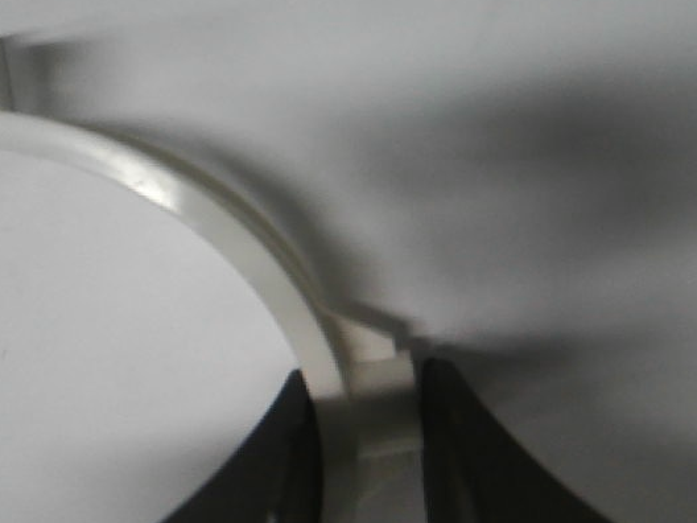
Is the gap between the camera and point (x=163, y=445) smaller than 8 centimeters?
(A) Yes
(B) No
B

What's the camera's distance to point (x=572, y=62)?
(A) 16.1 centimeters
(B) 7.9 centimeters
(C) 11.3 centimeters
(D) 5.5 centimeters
C

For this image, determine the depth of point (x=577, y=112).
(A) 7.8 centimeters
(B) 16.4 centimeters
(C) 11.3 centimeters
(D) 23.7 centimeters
C

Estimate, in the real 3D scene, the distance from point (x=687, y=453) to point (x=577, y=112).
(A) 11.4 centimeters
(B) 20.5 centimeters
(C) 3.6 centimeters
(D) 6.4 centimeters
D

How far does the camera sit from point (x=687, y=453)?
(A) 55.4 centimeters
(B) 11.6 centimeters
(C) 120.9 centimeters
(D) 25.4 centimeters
B

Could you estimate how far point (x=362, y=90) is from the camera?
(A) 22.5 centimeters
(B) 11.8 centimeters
B

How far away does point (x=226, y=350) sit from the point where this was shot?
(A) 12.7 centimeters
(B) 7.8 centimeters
A

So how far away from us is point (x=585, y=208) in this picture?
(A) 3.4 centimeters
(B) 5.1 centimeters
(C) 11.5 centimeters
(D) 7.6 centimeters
C

